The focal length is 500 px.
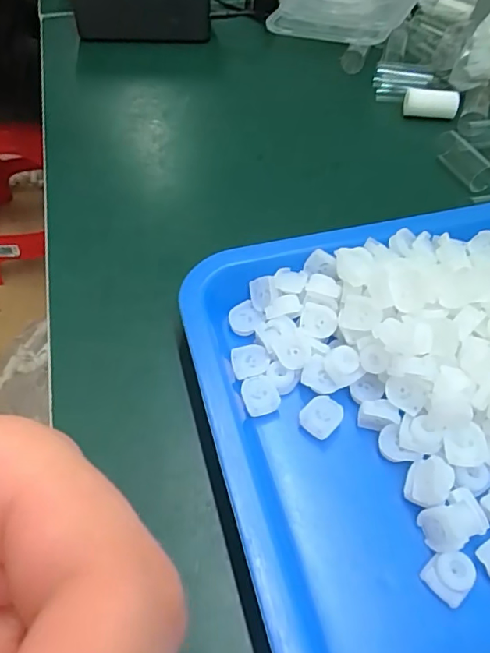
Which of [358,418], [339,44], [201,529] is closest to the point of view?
[201,529]

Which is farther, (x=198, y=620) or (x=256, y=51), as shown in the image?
(x=256, y=51)

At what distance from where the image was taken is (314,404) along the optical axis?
0.236 m

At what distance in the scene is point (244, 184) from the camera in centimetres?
54.6

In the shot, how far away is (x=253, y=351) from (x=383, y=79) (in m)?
0.329

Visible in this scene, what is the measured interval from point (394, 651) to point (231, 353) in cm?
14.1

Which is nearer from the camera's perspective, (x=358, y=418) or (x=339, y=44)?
(x=358, y=418)

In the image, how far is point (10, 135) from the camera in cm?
102.9

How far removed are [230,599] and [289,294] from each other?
0.462 ft

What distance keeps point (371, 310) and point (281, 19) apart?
40.9 cm

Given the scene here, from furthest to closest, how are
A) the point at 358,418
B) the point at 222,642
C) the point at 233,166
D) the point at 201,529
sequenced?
the point at 233,166, the point at 358,418, the point at 201,529, the point at 222,642

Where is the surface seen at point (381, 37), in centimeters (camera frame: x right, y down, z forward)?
(12.9, -27.3, 47.5)

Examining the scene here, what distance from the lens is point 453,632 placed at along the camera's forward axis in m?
0.186

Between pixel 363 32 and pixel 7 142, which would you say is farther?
pixel 7 142

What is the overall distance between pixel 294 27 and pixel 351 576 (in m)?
0.493

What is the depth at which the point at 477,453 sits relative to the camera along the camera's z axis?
21.3 centimetres

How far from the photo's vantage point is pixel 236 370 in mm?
251

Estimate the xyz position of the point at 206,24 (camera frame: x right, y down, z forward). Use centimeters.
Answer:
(-3.9, -30.3, 50.5)

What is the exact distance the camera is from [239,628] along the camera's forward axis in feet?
0.615

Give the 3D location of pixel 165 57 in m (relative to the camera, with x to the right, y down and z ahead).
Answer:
(-0.078, -0.267, 0.498)

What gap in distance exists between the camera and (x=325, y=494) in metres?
0.219

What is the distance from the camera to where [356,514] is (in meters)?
0.213

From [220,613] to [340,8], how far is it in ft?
1.820
